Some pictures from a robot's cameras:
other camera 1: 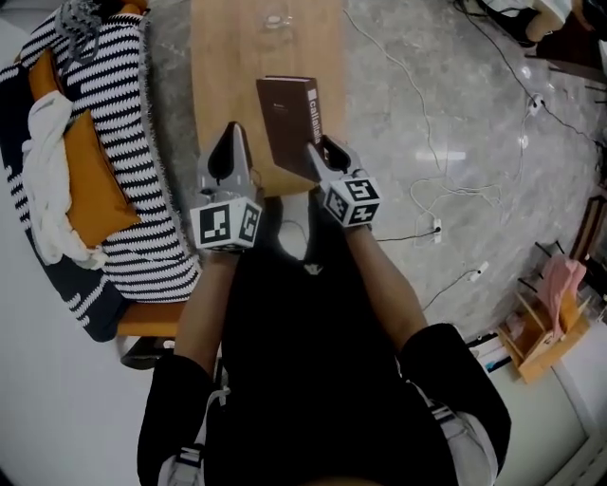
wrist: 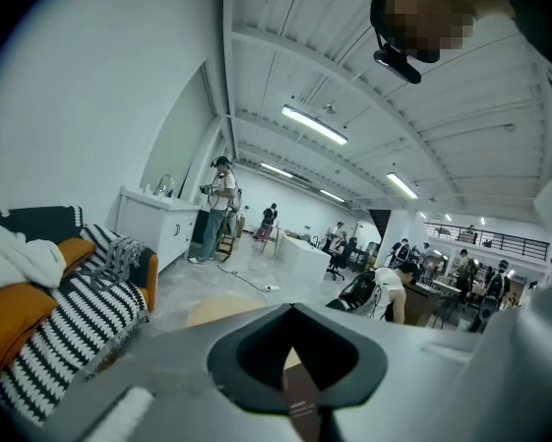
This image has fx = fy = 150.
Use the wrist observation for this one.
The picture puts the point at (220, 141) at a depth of 3.5 m.
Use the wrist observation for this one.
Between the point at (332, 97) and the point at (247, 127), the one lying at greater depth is the point at (247, 127).
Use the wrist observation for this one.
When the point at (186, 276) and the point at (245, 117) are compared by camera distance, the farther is the point at (245, 117).
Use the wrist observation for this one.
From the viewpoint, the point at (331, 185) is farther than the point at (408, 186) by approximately 1.9 m.
